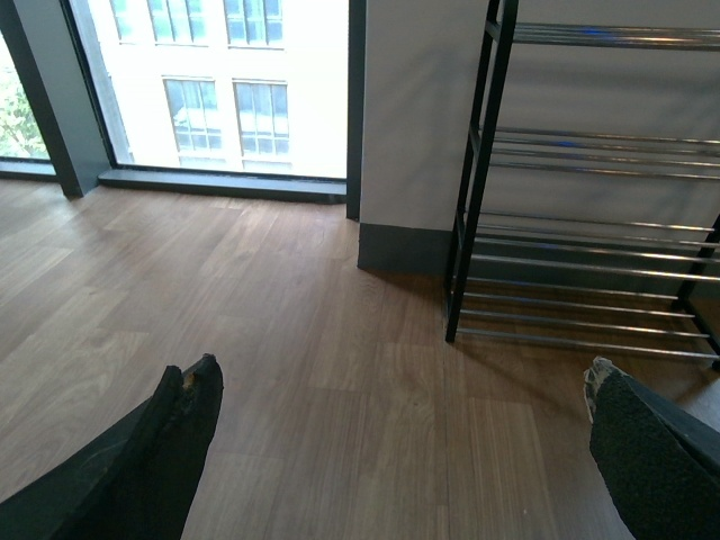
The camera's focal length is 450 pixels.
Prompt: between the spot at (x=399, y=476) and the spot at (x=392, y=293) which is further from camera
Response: The spot at (x=392, y=293)

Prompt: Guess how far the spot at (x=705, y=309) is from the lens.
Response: 870 mm

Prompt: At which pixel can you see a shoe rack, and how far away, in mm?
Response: (x=478, y=169), 690 mm

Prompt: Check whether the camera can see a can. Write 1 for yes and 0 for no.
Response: 0

